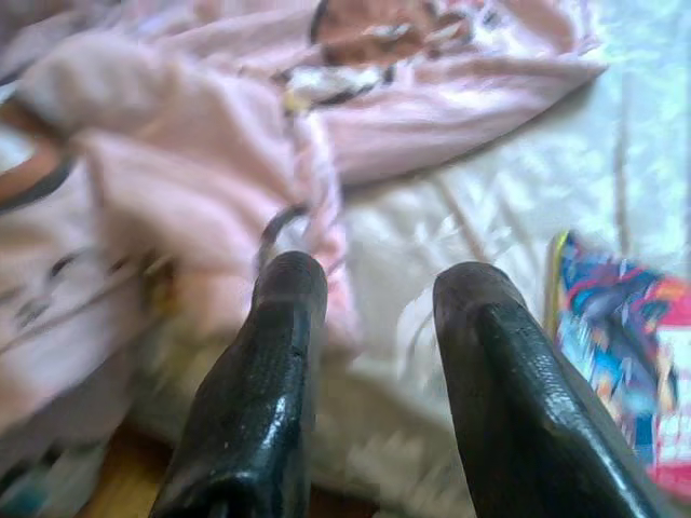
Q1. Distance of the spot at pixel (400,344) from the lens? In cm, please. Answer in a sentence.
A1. The camera is 35.8 cm from the spot at pixel (400,344).

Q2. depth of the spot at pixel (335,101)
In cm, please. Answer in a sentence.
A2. That's 42.9 cm.

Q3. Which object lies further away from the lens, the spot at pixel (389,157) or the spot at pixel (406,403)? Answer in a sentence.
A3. The spot at pixel (389,157) is deeper.

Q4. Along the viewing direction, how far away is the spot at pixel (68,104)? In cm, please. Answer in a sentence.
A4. It's roughly 29.2 cm from the lens.

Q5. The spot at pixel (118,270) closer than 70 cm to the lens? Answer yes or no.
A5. yes

